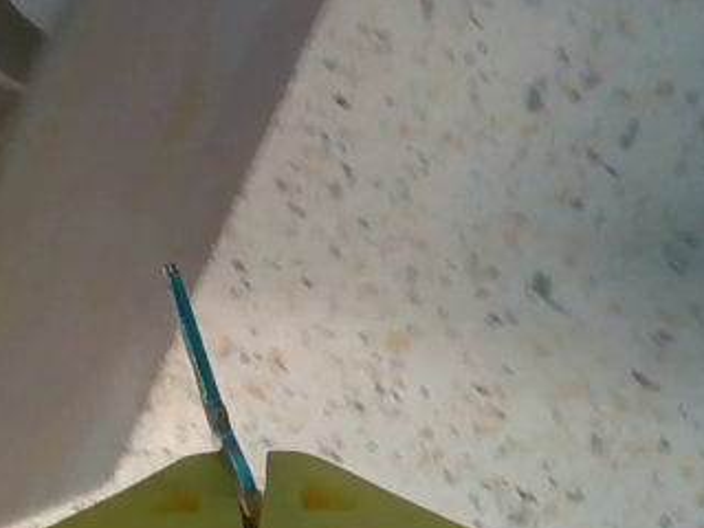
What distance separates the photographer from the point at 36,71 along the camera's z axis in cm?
9.8

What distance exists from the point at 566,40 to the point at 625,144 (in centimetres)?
2.0

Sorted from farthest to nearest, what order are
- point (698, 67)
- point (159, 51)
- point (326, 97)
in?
point (326, 97) → point (698, 67) → point (159, 51)

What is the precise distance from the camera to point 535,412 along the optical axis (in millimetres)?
150

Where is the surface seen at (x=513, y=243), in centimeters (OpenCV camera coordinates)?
(2.7, -0.4, 15.0)

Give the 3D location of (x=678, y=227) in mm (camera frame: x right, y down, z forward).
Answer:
(51, -6, 142)

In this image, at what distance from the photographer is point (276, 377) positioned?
16.6 cm

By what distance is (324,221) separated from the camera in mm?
162

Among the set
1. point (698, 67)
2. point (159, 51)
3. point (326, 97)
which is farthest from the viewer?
point (326, 97)

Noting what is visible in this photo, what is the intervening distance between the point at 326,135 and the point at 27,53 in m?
0.07

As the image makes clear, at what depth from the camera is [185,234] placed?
0.16 meters

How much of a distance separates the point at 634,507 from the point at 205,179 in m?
0.09

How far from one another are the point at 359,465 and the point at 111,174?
7.1cm

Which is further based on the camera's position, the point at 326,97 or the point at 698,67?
the point at 326,97

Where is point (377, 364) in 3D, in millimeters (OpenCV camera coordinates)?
(4, 18, 159)

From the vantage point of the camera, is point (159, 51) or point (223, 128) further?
point (223, 128)

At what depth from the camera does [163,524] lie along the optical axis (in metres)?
0.08

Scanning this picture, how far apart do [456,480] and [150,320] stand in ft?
0.20

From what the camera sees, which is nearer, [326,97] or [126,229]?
[126,229]

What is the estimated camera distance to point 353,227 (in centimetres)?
16.0

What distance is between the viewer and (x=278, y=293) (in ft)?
0.54

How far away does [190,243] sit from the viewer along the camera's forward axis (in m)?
0.16

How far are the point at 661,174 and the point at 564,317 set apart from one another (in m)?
0.03
